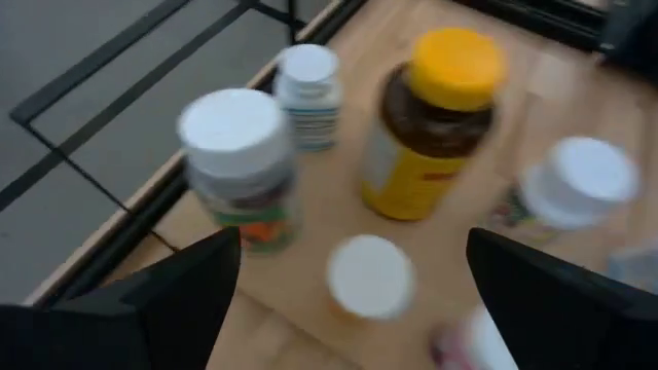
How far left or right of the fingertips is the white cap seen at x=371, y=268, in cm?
Right 1.2 centimetres
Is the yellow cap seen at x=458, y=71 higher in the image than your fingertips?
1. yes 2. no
1.
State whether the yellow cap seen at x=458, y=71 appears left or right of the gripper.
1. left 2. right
2.
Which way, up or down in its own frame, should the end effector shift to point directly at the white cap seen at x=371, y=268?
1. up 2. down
2.
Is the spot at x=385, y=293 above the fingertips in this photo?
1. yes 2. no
2.
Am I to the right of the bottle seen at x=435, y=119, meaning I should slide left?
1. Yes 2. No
2.
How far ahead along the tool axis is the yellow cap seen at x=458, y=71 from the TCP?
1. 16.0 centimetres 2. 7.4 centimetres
2.
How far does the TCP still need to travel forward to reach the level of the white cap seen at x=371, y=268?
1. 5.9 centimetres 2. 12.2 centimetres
1.
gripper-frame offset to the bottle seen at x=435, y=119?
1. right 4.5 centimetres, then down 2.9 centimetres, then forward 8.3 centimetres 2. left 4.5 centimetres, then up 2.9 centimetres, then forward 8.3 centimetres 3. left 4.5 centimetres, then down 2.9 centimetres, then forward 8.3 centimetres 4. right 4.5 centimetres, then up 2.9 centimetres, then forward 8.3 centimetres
4.
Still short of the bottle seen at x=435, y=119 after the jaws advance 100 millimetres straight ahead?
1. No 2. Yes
1.
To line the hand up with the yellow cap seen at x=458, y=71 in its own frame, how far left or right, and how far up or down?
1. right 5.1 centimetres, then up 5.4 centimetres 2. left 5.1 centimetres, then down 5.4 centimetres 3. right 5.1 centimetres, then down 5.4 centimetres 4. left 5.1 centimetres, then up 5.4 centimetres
1.
